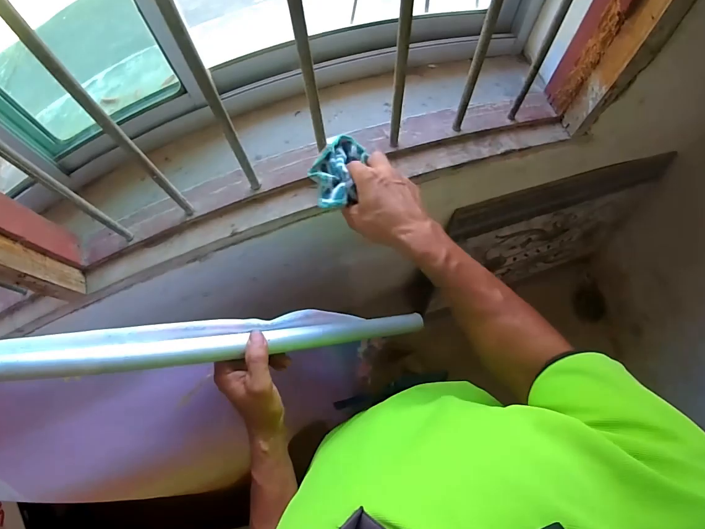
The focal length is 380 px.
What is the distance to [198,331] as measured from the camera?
387mm

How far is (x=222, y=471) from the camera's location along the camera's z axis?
864 mm

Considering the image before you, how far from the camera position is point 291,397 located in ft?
3.33

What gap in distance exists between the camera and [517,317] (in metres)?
0.37

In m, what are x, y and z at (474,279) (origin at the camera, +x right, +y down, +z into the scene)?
(0.131, 0.015, 0.395)

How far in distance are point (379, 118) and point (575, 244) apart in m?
1.03

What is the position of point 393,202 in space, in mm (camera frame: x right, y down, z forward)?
(47, -70, 430)

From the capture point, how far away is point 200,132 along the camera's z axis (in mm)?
589

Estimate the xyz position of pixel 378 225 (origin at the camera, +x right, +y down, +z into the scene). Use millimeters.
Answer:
(30, -44, 427)

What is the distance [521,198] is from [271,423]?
2.320ft

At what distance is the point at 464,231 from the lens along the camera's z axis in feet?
2.85

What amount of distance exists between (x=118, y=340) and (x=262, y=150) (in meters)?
0.37

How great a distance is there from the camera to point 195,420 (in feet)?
1.88

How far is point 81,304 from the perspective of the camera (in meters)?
0.52

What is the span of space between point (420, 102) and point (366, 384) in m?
0.49

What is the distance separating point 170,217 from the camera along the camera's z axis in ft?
1.69
